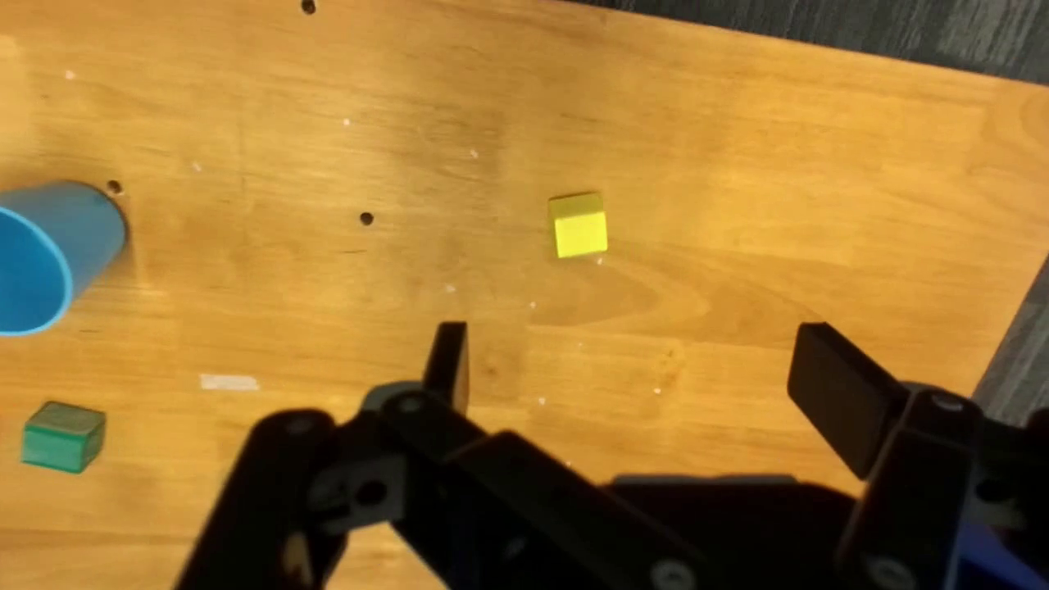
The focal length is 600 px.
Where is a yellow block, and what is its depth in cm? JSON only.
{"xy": [579, 228], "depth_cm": 39.2}
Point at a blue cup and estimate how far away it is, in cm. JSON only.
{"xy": [90, 226], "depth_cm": 34.5}
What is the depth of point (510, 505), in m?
0.082
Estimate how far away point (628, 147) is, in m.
0.393
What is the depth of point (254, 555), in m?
0.078
